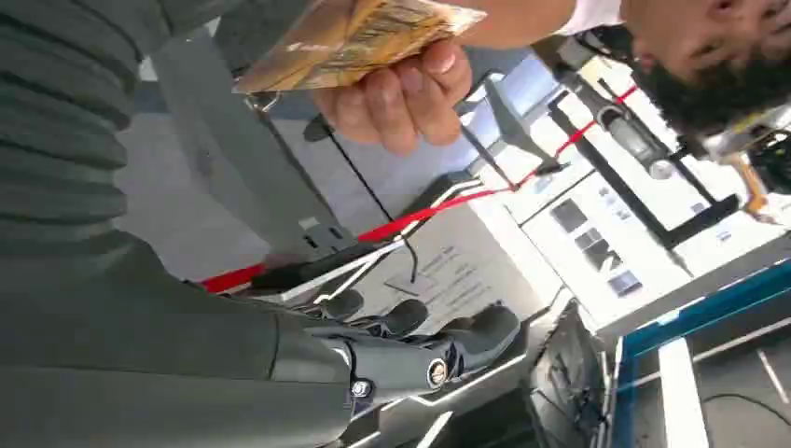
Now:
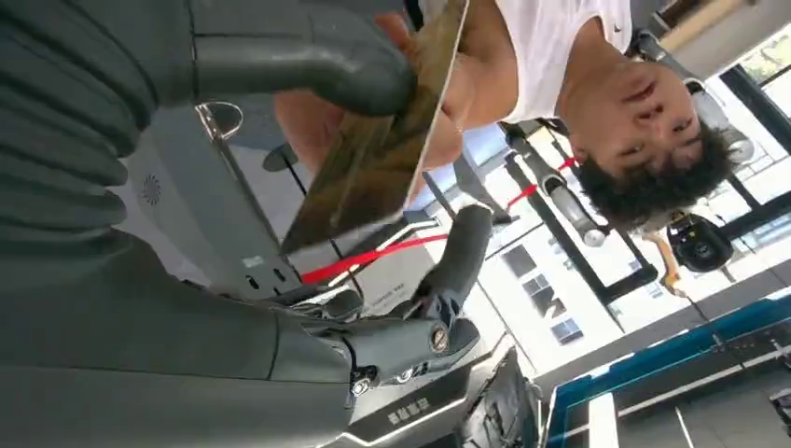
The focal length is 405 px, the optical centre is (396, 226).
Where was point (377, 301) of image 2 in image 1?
[427, 266]
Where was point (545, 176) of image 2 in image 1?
[601, 109]
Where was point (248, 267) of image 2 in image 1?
[304, 228]
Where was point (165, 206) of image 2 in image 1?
[219, 177]
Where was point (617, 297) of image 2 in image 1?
[682, 240]
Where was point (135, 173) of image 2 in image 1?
[187, 148]
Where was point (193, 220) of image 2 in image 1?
[247, 187]
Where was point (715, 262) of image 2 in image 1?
out of view
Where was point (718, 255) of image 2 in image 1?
out of view
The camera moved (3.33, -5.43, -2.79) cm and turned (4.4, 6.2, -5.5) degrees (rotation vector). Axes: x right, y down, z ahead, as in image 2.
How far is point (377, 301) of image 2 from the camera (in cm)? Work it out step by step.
Same point in image 1: (427, 266)
Lens distortion: small
Corrected for the turn = (427, 266) rotated by (-4.4, -6.2, 5.5) degrees = (378, 298)
Parallax in y = 298 − 301 = -3 px, too small to triangulate
Depth ≈ 588.4 cm
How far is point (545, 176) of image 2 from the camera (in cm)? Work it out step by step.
Same point in image 1: (601, 109)
Lens distortion: small
Corrected for the turn = (601, 109) rotated by (-4.4, -6.2, 5.5) degrees = (554, 163)
Parallax in y = 163 − 176 = -13 px
Pixels from centre = 163 − 226 = -63 px
Depth = (focal length × move down − pixels from centre × move ahead) / parallax = (405 × (-5.43) − (-63) × (-2.79)) / (-13) = (-2199.15 − 175.77) / (-13) = -2374.92 / (-13) = 182.7 cm
